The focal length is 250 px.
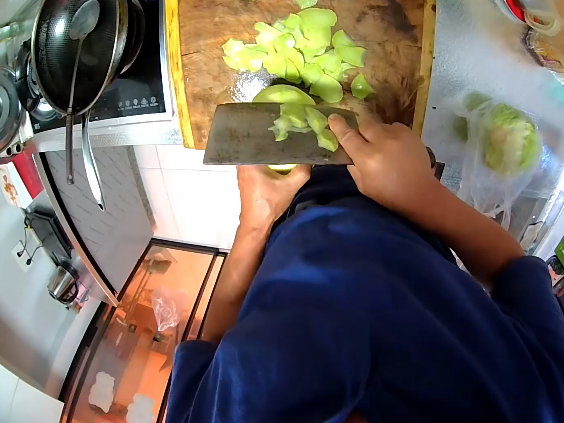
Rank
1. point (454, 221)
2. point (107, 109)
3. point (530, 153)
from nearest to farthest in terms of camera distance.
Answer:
point (454, 221), point (530, 153), point (107, 109)

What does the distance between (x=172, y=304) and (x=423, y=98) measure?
5.127ft

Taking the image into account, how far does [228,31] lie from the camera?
0.348m

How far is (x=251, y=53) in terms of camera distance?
36.4 cm

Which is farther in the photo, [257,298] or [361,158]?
[257,298]

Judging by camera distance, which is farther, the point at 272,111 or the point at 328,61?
the point at 328,61

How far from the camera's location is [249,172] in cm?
32.9

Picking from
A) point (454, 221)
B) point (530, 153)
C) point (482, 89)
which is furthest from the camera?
point (482, 89)

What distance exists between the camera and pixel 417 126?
0.408 meters

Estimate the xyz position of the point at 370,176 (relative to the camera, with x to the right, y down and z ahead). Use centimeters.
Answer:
(9.7, -3.8, 26.2)

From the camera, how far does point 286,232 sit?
32.5 centimetres

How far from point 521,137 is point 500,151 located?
0.194ft

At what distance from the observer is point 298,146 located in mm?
282

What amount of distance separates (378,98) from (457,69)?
20.3 centimetres

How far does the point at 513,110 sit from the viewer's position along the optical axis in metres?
0.301

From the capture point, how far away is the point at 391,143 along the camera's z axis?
242mm

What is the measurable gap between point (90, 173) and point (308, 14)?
1.646 feet

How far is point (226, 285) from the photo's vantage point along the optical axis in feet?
1.177

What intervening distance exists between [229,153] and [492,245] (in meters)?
0.346

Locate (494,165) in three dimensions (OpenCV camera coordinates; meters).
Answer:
(0.430, -0.088, 0.365)

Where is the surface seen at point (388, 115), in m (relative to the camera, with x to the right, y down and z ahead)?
(0.195, -0.177, 0.410)

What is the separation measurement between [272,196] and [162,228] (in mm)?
1792

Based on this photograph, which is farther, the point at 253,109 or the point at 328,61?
the point at 328,61
